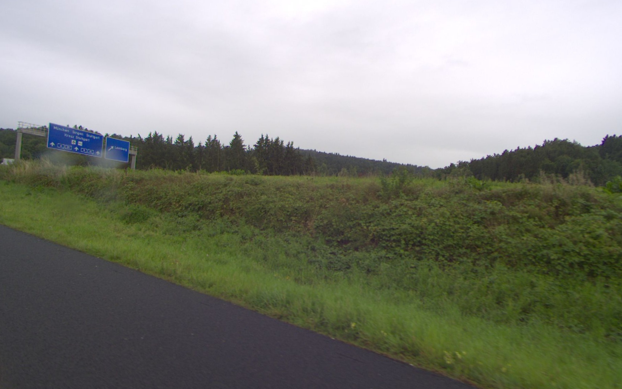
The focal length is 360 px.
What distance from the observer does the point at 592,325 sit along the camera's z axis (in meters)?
5.76

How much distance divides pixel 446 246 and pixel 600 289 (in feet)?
9.69

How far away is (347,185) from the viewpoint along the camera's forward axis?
40.9 ft

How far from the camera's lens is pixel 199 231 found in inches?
471

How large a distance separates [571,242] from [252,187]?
979 centimetres

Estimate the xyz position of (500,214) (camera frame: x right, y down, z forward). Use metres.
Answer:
(4.58, 0.47, 8.51)

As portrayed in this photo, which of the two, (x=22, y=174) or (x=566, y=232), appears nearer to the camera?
(x=566, y=232)

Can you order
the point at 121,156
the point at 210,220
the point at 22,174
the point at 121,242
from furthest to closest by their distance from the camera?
the point at 121,156 → the point at 22,174 → the point at 210,220 → the point at 121,242

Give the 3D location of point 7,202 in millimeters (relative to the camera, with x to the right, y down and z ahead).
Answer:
(-14708, 370, 17655)

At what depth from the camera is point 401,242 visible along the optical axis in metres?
8.98

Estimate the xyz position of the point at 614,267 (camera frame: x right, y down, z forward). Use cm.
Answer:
(581, 135, 662)

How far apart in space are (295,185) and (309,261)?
4443 mm

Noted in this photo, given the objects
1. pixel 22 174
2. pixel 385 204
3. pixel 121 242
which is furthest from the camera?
pixel 22 174

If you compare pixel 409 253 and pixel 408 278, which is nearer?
pixel 408 278

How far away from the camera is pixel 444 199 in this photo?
10.1 meters

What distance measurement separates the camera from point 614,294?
6.04 metres

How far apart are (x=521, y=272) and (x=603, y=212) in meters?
2.75

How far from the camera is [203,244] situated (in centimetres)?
1051

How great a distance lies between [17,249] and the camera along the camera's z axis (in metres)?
7.34

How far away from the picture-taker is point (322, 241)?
987 centimetres

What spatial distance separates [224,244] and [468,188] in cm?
719

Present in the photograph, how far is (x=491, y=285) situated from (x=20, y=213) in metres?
15.9
